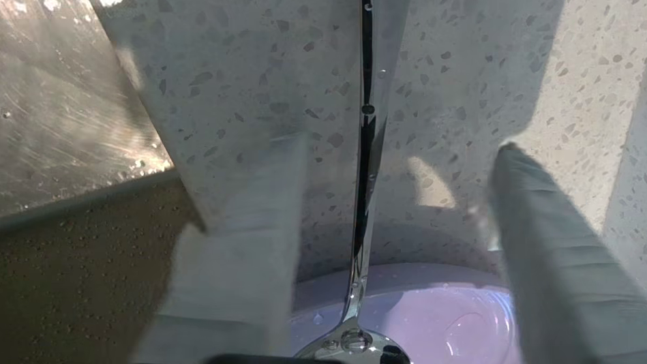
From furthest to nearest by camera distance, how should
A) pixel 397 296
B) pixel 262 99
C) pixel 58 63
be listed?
pixel 58 63 > pixel 397 296 > pixel 262 99

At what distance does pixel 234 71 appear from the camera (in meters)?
0.12

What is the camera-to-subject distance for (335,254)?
0.522 ft

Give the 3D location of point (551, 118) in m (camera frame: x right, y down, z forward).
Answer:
(0.080, -0.022, 0.148)

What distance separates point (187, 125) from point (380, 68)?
0.183 feet

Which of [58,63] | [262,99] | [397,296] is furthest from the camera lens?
[58,63]

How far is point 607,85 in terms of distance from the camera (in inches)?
5.71

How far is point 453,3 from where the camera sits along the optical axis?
0.387ft

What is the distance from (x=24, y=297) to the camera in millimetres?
337

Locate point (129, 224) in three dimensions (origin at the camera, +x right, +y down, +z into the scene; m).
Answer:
(-0.151, 0.033, 0.357)

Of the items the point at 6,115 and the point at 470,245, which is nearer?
the point at 470,245

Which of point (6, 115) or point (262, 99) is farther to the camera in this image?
point (6, 115)

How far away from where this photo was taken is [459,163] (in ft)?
0.49

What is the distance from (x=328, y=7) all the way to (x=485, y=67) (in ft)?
0.17

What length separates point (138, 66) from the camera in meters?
0.11

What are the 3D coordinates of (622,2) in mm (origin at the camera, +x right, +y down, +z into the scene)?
(92, -55, 127)

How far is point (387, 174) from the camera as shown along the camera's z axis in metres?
0.14

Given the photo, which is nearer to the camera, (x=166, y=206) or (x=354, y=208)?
(x=354, y=208)

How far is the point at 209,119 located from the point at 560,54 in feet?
0.36

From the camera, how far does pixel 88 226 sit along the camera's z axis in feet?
1.19

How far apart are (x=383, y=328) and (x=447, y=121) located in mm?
78

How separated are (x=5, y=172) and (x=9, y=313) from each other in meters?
0.10
